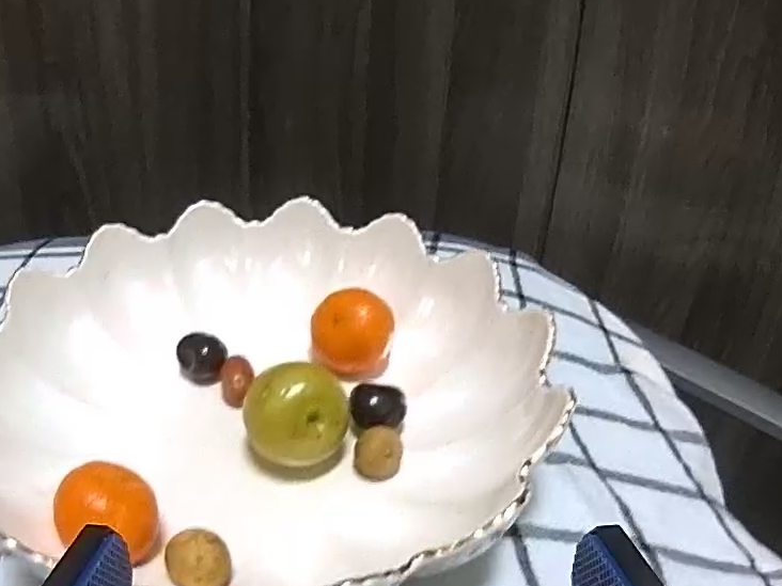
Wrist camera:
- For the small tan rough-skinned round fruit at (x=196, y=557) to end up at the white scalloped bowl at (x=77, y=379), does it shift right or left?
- Left
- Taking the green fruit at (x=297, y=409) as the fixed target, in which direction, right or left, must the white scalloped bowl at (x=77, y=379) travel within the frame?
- Right
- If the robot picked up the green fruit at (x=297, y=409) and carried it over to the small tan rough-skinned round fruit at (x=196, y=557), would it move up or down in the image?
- Down
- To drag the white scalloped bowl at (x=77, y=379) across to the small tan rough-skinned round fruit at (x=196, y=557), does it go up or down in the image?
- Down
